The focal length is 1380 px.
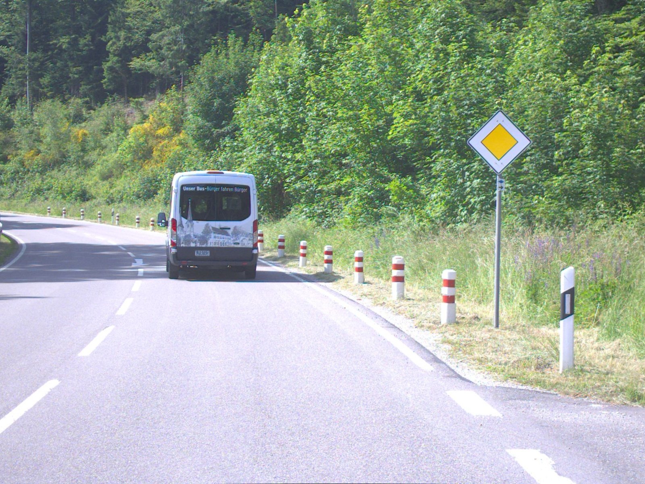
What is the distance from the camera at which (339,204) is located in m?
51.1

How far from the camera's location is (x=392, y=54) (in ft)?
143

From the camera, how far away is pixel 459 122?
114ft

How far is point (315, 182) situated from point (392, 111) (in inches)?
324

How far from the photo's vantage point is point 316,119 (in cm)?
5689

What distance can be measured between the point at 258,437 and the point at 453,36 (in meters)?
33.8

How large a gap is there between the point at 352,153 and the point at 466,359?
36.6 metres

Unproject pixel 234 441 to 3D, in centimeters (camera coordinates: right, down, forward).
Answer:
(-60, 135, 941)

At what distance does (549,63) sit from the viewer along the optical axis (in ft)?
116

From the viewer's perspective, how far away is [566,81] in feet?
109

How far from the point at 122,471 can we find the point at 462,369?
5.88m

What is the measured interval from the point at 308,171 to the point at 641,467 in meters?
43.5

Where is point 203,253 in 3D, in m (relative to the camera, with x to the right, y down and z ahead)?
(-2.58, 0.26, 30.00)

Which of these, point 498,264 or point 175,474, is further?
point 498,264

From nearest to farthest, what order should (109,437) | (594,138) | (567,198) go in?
1. (109,437)
2. (594,138)
3. (567,198)

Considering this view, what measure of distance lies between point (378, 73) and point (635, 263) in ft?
88.0

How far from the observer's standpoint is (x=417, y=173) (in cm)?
4456

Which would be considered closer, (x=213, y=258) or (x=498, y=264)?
(x=498, y=264)

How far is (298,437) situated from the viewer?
951 cm

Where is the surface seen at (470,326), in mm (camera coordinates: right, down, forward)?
(1891, 1077, 17642)

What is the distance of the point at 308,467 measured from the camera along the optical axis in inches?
330

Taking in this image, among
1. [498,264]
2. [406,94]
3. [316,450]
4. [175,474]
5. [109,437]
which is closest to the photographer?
[175,474]
